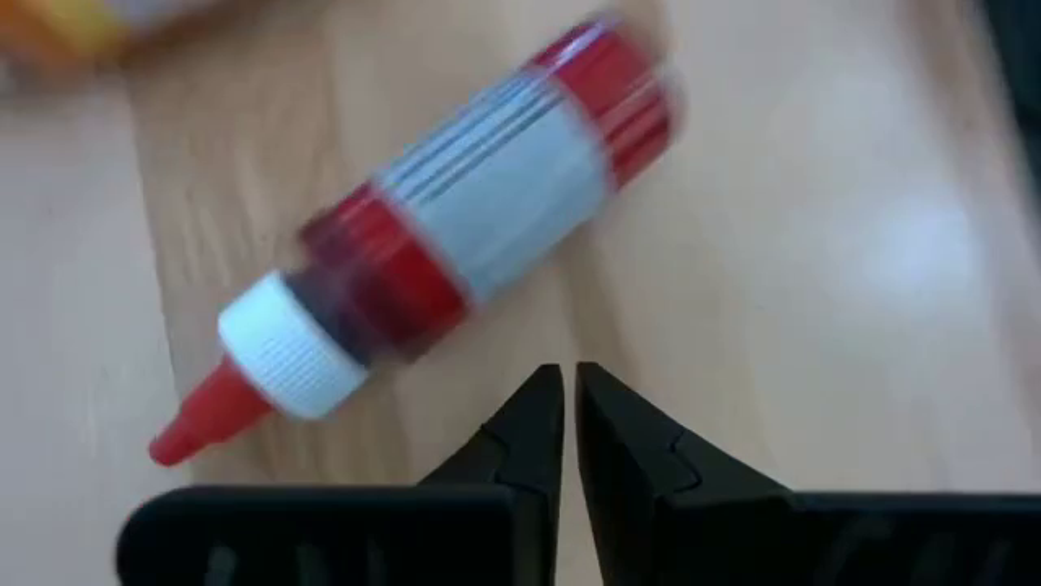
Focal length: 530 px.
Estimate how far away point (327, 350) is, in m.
0.093
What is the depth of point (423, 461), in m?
0.123
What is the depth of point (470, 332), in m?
0.128
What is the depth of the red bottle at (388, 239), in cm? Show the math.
True size ≈ 3.0 cm
Endpoints: (353, 192), (453, 325)
Size in the image = √((453 - 353)² + (325 - 192)²) = 166 px
Distance = focal length × true size / size in the image = 530 × 3.0 / 166 = 9.6 cm
